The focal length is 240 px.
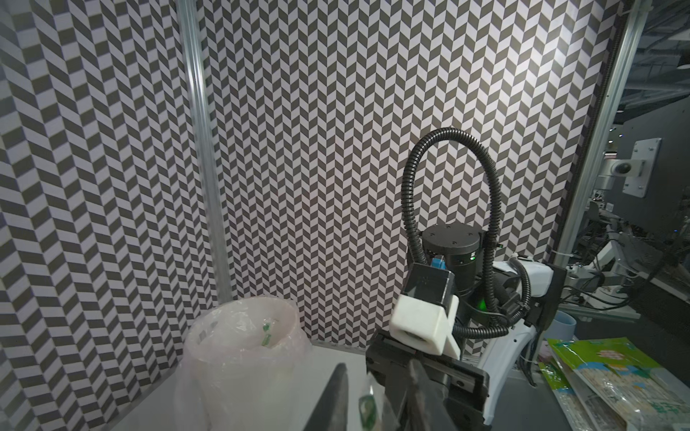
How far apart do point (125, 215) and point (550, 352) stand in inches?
43.55

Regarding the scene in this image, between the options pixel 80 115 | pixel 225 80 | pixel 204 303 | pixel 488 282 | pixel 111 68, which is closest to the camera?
pixel 488 282

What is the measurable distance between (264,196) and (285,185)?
0.08 meters

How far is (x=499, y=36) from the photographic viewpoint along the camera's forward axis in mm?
515

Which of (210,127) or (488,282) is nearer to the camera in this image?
(488,282)

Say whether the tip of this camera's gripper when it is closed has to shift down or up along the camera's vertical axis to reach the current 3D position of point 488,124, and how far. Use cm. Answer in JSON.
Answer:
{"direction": "up", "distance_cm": 28.8}

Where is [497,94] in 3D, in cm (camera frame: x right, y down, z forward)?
(29.6, -29.2, 54.6)

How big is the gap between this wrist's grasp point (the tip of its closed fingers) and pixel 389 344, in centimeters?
12.6

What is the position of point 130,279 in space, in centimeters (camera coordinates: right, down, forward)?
(-53.1, 10.0, 54.1)

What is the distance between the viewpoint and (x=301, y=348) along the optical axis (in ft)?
1.54

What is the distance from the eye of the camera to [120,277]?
521mm

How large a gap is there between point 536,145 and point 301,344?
0.66 m

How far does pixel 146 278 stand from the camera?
57.3 centimetres

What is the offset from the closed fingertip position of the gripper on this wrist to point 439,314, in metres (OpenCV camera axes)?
(0.043, -0.005, 0.050)

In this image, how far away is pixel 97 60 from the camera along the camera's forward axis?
0.45 m

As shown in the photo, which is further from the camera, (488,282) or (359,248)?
(359,248)

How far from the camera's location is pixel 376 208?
26.36 inches

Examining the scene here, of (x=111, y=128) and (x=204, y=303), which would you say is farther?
(x=204, y=303)

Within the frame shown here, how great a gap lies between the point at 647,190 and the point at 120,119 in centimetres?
108.1

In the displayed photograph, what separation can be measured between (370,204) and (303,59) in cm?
37.1

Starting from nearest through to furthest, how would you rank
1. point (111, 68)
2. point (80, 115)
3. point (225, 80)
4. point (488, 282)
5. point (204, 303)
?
point (488, 282), point (80, 115), point (111, 68), point (225, 80), point (204, 303)

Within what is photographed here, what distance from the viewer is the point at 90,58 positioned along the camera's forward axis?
0.44 meters

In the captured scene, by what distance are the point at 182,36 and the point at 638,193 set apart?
1.10 metres

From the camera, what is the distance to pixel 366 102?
0.59 metres

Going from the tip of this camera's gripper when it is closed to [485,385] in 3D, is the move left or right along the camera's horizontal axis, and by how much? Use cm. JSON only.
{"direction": "right", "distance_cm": 9.1}

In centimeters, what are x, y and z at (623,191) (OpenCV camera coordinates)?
(60.5, -9.2, 56.8)

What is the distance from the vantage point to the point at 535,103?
0.54 metres
